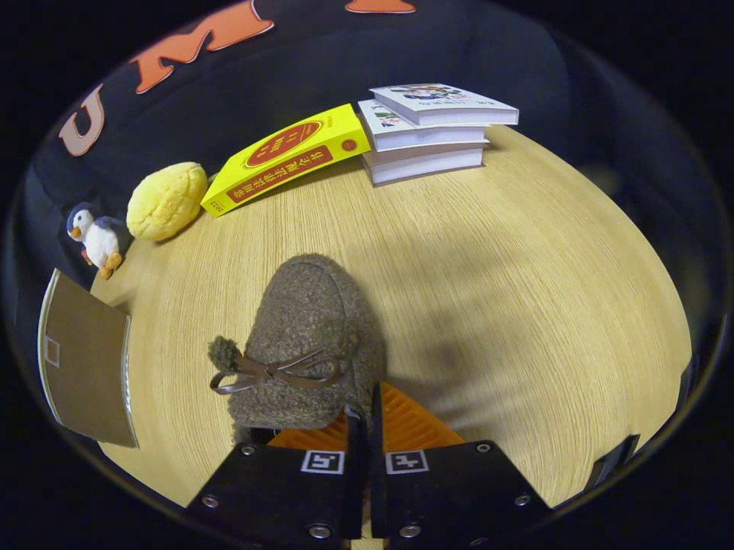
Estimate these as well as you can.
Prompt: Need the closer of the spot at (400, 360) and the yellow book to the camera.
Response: The spot at (400, 360).

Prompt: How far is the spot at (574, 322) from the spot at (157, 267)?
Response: 21.6 inches.

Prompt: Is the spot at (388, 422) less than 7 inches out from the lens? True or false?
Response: True.

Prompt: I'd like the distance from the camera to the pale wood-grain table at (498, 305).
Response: 7.2 inches.

